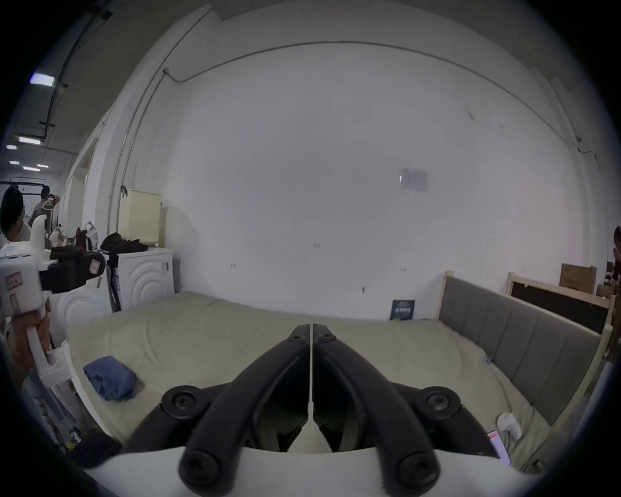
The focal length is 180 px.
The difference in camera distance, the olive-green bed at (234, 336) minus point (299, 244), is -467 mm.
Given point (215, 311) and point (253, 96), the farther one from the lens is point (253, 96).
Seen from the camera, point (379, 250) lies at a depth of 1180 mm.
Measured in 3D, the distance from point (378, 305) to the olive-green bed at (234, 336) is 939 mm.
